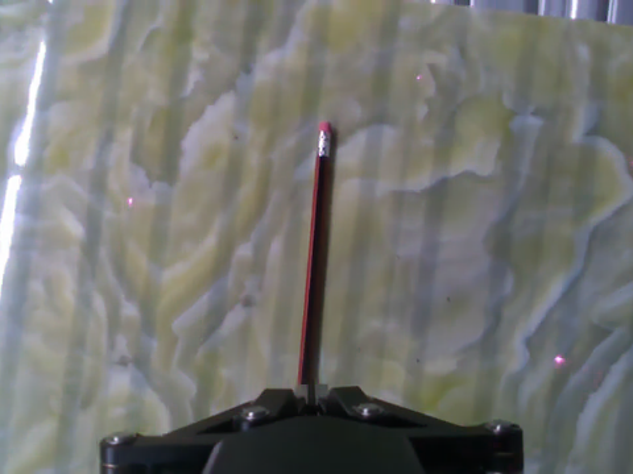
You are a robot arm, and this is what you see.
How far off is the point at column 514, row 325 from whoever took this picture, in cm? 34 centimetres.
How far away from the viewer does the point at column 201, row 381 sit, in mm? 353 millimetres.
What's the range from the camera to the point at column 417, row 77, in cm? 34 centimetres.
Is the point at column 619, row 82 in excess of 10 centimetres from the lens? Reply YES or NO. YES.
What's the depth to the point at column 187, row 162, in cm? 35 centimetres.
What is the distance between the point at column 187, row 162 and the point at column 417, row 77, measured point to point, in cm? 14 centimetres.
